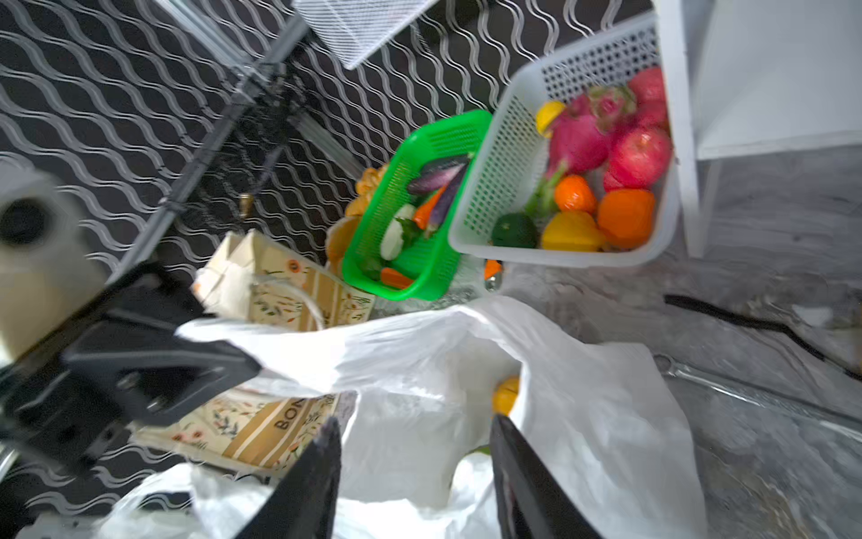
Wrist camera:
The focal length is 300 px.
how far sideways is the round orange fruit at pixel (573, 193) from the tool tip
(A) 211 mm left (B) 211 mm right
B
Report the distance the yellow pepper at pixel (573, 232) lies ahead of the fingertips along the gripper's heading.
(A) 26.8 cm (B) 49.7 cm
A
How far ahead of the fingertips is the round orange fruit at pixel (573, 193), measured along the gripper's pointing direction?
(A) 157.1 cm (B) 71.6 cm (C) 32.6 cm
C
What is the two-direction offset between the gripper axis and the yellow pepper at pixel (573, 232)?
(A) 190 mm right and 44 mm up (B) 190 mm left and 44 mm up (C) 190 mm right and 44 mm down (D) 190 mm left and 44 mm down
C
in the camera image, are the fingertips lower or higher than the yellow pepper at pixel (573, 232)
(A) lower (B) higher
A
